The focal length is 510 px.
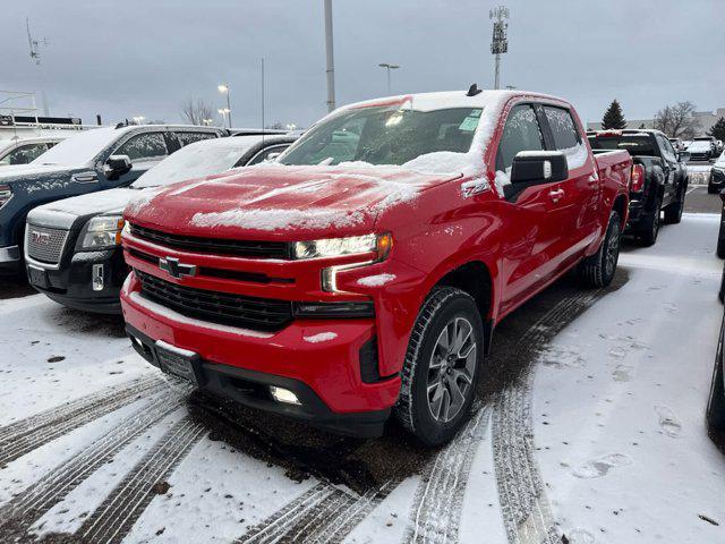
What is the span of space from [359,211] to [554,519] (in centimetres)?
149

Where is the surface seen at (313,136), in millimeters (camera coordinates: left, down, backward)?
(376, -1033, -3873)

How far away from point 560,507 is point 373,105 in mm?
2867

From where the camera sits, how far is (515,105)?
3.40 metres

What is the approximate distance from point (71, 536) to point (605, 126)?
243 ft

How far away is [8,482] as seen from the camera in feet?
7.89

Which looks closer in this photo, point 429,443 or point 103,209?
point 429,443

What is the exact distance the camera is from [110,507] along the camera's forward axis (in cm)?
221

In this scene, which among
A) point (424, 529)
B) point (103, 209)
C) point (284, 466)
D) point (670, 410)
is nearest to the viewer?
point (424, 529)

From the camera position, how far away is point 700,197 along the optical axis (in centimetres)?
1554

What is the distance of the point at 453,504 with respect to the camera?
2189 millimetres

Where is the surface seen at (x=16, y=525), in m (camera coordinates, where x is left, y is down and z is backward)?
(1.44, 1.06, -2.12)

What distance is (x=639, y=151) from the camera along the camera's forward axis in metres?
8.55

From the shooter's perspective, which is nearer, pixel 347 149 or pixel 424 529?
pixel 424 529

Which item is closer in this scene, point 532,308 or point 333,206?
point 333,206

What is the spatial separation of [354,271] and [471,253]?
814 mm

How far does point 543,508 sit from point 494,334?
210cm

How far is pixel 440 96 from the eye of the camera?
3.49 metres

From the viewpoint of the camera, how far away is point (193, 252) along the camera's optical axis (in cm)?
223

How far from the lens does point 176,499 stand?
2.24 m

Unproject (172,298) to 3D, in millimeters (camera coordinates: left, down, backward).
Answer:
(912, 128, -2439)

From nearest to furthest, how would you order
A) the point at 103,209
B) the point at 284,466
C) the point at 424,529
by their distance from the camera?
the point at 424,529
the point at 284,466
the point at 103,209

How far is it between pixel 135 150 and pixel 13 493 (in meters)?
5.17
